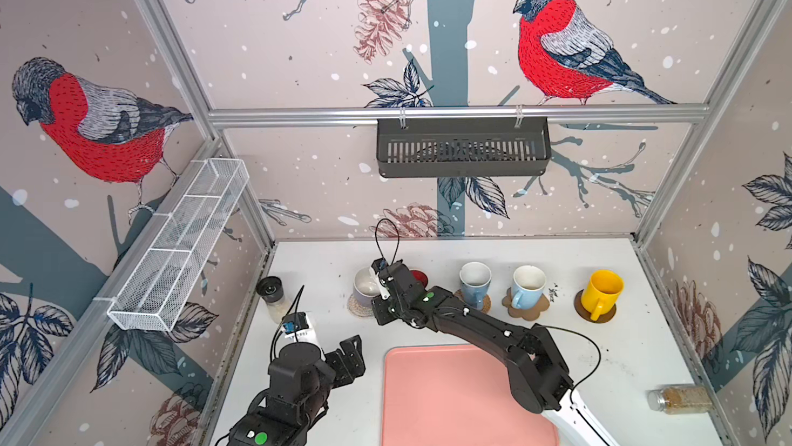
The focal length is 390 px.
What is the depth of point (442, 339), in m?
0.749
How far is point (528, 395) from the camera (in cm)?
62.3
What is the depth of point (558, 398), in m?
0.655
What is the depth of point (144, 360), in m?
0.766
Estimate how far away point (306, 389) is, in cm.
54.9
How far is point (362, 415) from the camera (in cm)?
88.5
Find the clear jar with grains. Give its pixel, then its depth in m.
(671, 399), 0.855 m
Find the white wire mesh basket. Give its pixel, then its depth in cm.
(146, 302), 70.3 cm
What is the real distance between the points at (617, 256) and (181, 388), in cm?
120.8
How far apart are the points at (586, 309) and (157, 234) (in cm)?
98.9
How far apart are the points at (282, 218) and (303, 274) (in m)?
0.212
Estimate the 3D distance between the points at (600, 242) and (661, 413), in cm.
54.0
